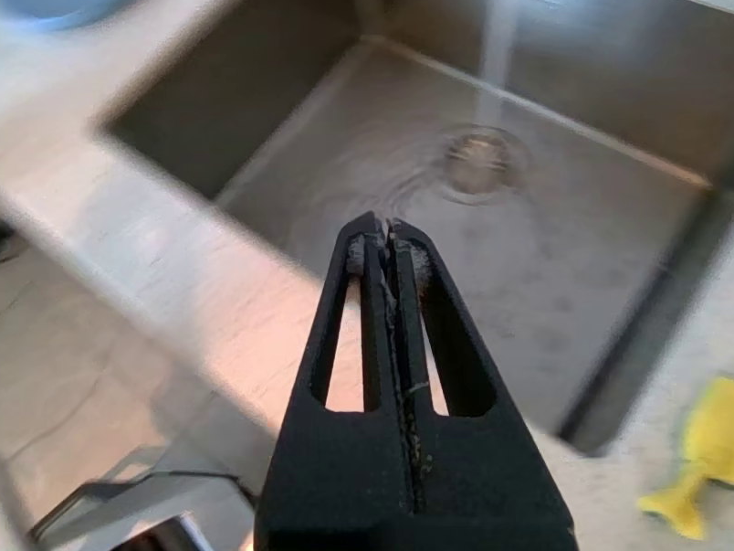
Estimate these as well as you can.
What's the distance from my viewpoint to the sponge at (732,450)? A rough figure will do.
345 millimetres
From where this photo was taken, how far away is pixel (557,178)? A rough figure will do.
699 millimetres
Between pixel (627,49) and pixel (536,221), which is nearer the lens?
Pixel (627,49)
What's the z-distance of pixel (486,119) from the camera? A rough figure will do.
743 millimetres
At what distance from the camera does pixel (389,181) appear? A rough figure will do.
724 millimetres
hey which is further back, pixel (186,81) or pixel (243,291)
Pixel (186,81)
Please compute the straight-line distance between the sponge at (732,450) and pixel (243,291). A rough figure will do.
327 millimetres
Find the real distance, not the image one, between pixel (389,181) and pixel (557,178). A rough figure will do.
195 millimetres
